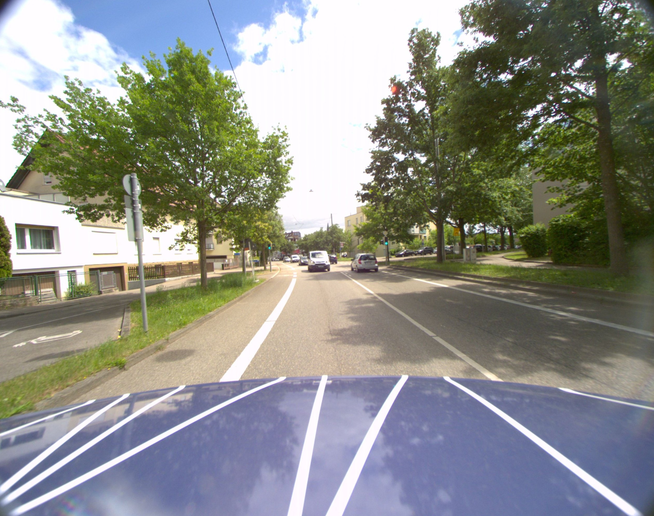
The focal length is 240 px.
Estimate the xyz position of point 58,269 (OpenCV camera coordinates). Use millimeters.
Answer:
(-16285, 686, 14253)

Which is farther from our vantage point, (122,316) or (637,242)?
(637,242)

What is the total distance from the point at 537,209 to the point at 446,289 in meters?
28.0

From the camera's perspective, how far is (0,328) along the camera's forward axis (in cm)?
772

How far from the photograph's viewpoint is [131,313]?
7893 millimetres

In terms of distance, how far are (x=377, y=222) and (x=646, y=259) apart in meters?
24.3

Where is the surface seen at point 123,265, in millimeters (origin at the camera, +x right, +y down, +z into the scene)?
(-15970, 605, 18522)

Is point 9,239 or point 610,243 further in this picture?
point 9,239

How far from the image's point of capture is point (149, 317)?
6.76m

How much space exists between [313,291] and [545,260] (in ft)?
63.4

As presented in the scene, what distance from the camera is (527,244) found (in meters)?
19.7

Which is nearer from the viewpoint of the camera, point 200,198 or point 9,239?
point 200,198

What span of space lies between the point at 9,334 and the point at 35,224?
415 inches

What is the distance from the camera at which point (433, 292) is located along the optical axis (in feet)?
31.9

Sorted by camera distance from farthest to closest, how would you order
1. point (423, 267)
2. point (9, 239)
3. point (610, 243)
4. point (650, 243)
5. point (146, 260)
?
point (146, 260) > point (423, 267) > point (9, 239) > point (650, 243) > point (610, 243)

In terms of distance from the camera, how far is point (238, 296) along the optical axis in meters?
9.63

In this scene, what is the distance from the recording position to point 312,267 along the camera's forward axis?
21829mm

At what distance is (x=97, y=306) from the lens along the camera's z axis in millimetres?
10859

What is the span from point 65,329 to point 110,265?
45.1 ft

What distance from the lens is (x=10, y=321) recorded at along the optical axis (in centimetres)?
910

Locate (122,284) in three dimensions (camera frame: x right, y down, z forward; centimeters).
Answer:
(-1611, 206, 1854)

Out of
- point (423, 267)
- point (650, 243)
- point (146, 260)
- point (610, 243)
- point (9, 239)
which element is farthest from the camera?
point (146, 260)

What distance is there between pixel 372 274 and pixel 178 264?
20531 mm
